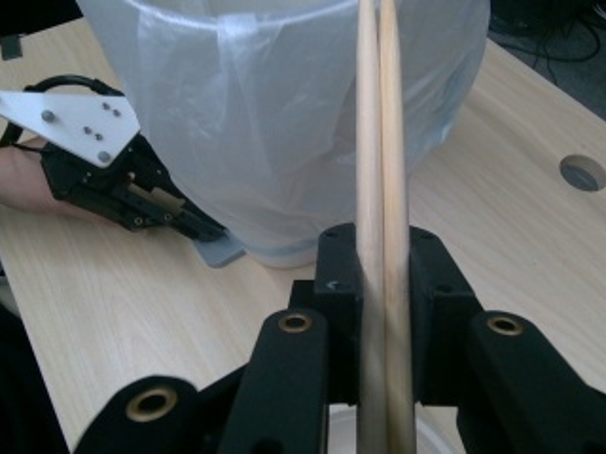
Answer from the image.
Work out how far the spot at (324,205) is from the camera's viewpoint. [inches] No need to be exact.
It's about 10 in away.

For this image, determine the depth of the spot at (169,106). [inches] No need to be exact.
It's 7 in away.

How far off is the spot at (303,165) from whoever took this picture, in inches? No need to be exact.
Roughly 8 in from the viewpoint.

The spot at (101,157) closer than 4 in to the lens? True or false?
false

